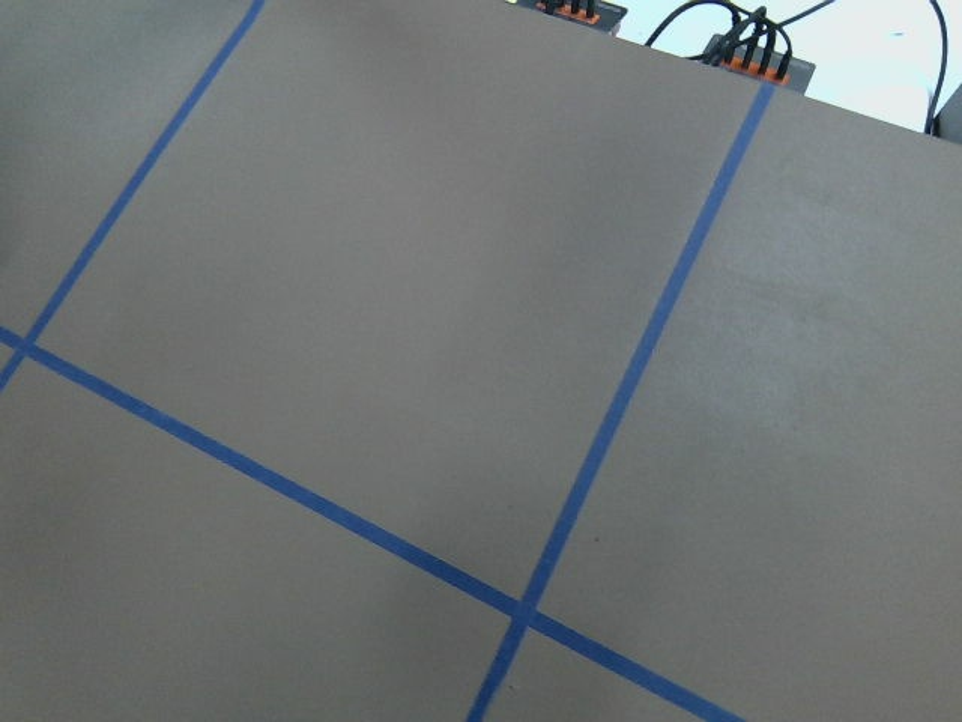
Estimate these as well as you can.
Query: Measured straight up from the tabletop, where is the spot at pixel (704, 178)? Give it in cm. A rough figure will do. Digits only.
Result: 0
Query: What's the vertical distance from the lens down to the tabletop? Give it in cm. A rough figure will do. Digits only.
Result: 43
